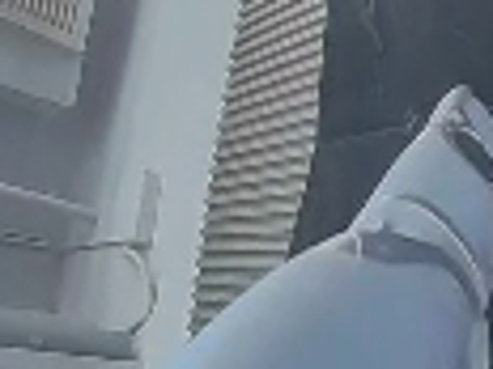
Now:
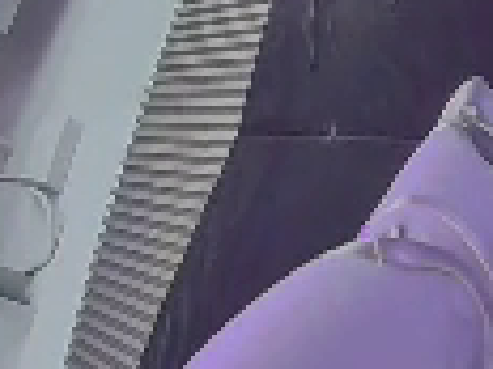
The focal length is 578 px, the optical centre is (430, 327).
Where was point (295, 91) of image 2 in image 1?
[368, 86]
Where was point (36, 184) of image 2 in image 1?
[125, 243]
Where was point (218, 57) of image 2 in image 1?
[284, 73]
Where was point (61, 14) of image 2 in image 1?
[122, 74]
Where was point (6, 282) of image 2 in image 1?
[111, 343]
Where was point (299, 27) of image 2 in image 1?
[360, 21]
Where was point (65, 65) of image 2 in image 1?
[135, 121]
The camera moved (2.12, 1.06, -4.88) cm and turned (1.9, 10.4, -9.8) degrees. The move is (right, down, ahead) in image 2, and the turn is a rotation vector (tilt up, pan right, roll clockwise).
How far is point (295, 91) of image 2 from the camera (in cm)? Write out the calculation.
Same point in image 1: (368, 86)
Lens distortion: too large to triangulate
Depth by eye ≈ 108.1 cm
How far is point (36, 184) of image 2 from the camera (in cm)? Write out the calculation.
Same point in image 1: (125, 243)
Lens distortion: too large to triangulate
Depth by eye ≈ 156.1 cm
